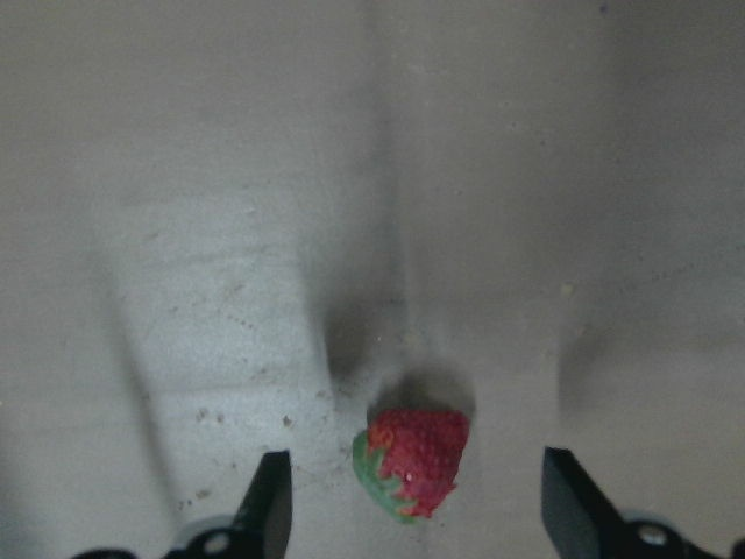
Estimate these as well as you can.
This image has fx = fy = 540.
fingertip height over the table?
1.7cm
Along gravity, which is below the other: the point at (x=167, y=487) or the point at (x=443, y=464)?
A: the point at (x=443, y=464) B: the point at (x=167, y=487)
B
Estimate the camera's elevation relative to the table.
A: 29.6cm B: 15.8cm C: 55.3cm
B
